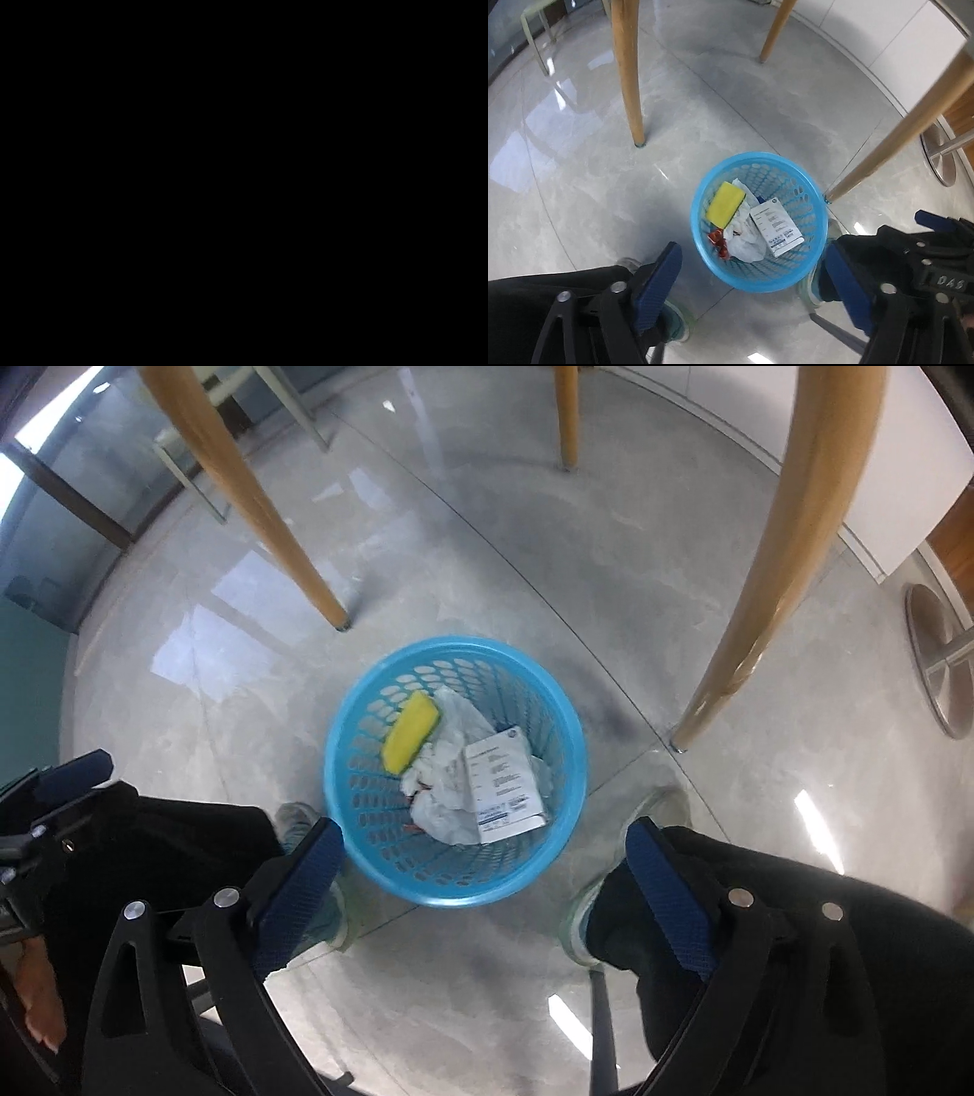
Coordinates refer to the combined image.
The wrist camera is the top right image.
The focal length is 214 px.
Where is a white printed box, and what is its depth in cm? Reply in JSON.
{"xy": [776, 227], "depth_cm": 41.6}
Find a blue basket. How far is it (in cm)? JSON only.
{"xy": [758, 283], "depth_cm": 32.9}
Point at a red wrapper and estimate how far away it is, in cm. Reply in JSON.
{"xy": [718, 240], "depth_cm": 42.5}
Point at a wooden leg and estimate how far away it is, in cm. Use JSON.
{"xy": [899, 134], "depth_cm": 30.5}
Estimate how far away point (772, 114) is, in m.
0.704
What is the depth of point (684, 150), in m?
0.599
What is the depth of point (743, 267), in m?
0.420
